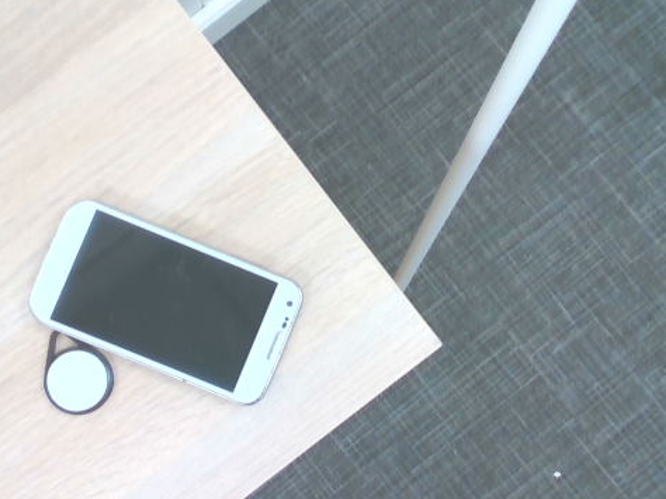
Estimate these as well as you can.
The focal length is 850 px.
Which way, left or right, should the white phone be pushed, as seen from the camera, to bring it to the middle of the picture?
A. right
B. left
A

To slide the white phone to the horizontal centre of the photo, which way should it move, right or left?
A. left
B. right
B

